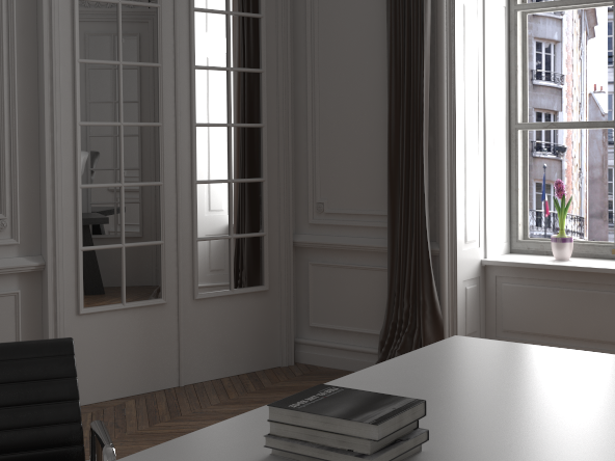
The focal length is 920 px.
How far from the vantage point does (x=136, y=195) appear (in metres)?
5.15

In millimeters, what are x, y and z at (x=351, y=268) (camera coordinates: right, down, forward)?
(271, 229, 5626)

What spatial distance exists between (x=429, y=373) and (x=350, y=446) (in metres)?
0.79

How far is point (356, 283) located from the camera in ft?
18.4

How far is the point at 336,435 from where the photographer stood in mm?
1780

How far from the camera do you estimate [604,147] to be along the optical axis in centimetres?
806

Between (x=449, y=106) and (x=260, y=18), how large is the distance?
1317mm

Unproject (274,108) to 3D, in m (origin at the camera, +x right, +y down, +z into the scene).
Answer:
(-0.20, -0.76, 5.66)

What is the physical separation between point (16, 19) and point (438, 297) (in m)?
2.73

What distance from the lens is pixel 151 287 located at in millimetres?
5243

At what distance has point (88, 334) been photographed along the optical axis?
5040mm

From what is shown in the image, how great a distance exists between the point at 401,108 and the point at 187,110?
1.23 m

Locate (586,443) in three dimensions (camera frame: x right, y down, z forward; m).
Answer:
(0.58, 0.44, 1.90)

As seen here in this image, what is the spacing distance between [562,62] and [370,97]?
3.40 m

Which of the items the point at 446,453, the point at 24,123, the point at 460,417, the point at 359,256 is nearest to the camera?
the point at 446,453

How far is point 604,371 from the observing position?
2.49 meters

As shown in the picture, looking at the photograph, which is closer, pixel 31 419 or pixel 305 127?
pixel 31 419

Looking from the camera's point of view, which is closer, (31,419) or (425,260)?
(31,419)

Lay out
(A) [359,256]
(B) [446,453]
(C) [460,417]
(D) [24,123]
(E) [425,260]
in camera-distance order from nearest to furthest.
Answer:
(B) [446,453] → (C) [460,417] → (D) [24,123] → (E) [425,260] → (A) [359,256]

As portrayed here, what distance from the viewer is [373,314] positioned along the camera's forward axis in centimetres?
556

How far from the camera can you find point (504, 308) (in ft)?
17.8

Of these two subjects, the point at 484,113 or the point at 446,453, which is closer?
the point at 446,453

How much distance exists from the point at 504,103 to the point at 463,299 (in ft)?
4.14
